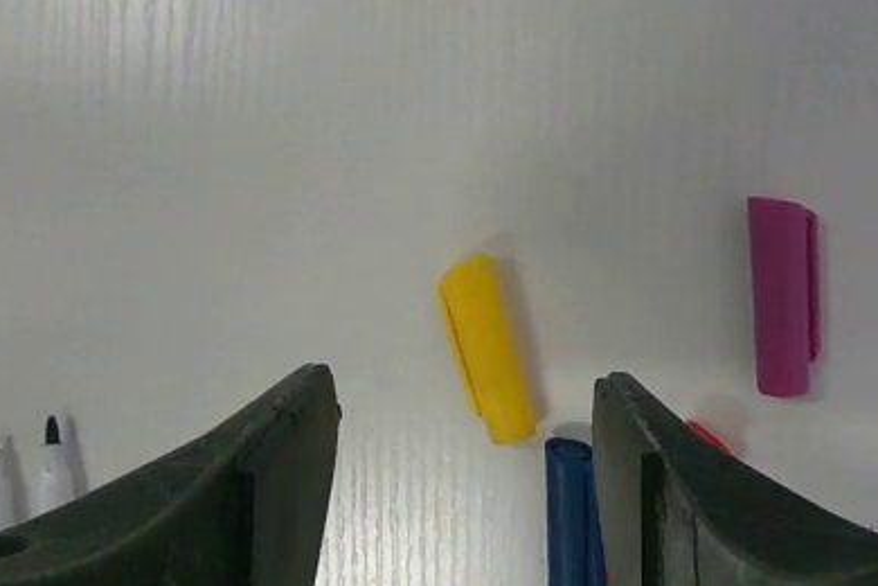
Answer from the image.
Determine the physical width of the yellow cap located at 473,305. In inches, please.
I'd put it at 0.5 inches.

How long is the yellow cap located at 473,305, as best you can tell (inches)?
About 1.6 inches, I think.

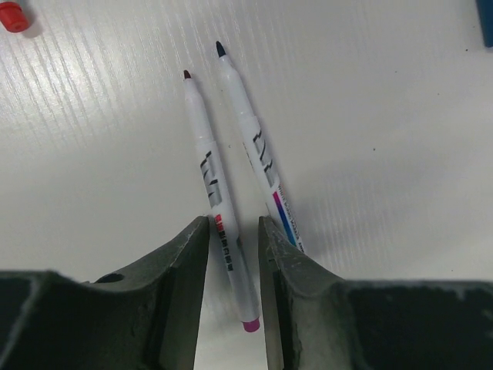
Determine the physical width of the pen located at 208,153. In inches, please.
I'd put it at 0.4 inches.

How long is the pen located at 208,153, as best you can tell (inches)?
About 5.4 inches, I think.

